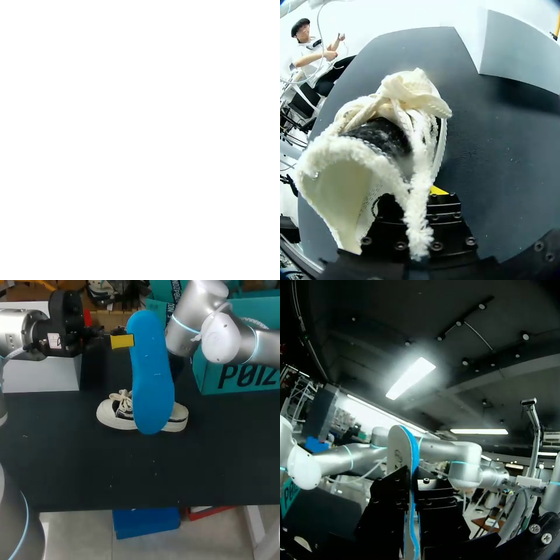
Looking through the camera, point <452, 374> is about 8.6 feet away.
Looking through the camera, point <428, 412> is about 15.3 feet away.
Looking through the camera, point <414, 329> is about 5.9 feet away.
